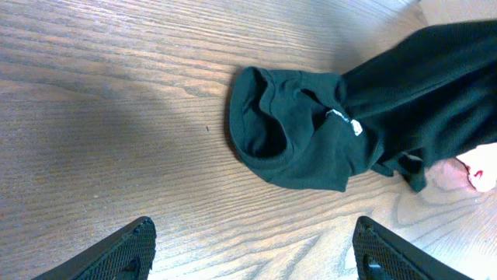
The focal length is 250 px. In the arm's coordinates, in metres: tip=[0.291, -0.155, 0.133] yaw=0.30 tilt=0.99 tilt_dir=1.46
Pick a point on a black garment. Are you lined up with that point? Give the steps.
Black garment: at (387, 117)
Spot straight below the gripper: (158, 240)
Error right in the picture: about 0.273 m
Error up in the picture: about 0.166 m
Picture right, in the arm's axes = (cos(yaw), sin(yaw)) = (cos(0.30), sin(0.30)) = (0.955, 0.296)
Picture up, in the arm's axes = (-sin(yaw), cos(yaw)) = (-0.296, 0.955)
Move = error right * picture right + error up * picture up = 0.273 * (0.955, 0.296) + 0.166 * (-0.296, 0.955) = (0.212, 0.239) m
New position = tip + move = (0.291, -0.155) + (0.212, 0.239) = (0.503, 0.084) m
Distance to move = sqrt(0.212^2 + 0.239^2) = 0.319 m
Lined up (within 0.02 m)? 0.319 >= 0.02, so no
